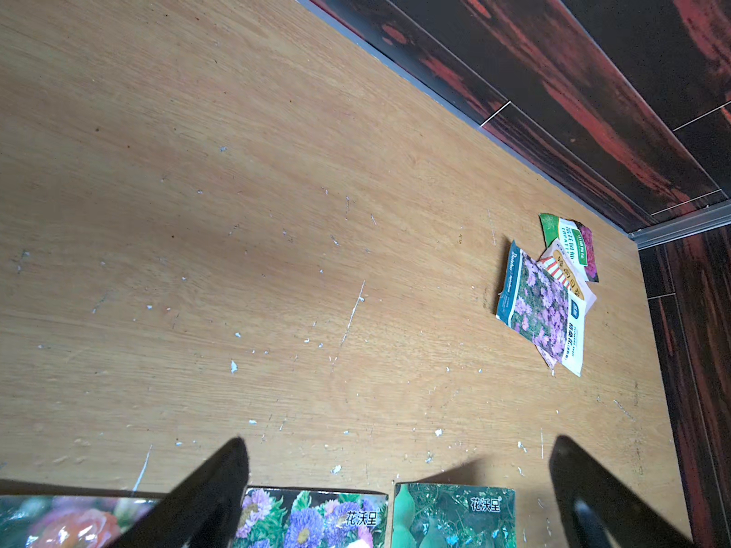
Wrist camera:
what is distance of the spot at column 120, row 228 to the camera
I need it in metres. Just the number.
0.221

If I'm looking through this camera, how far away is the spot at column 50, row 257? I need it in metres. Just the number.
0.202

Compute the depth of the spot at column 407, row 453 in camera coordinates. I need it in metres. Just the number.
0.269

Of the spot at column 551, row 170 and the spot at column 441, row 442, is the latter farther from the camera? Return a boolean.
false

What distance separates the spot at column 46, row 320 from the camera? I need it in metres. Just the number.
0.194

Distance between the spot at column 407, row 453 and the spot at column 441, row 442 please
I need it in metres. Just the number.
0.040

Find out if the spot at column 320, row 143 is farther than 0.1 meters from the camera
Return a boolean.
true

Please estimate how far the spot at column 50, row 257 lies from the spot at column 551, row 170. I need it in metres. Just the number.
0.635

